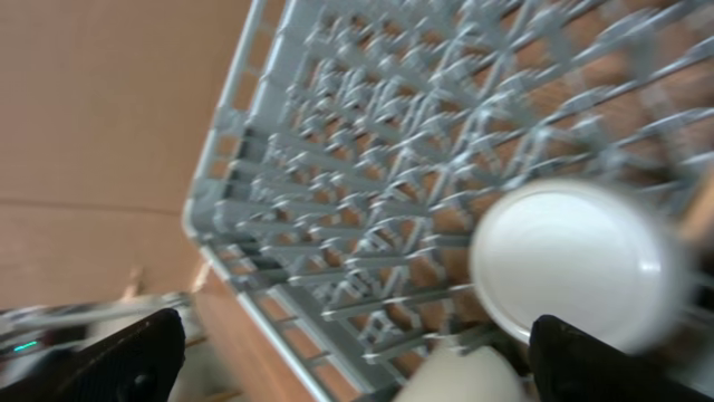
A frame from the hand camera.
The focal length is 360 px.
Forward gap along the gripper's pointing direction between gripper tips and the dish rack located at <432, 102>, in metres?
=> 0.288 m.
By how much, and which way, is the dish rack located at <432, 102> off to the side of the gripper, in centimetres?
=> Right: 7.1 cm.
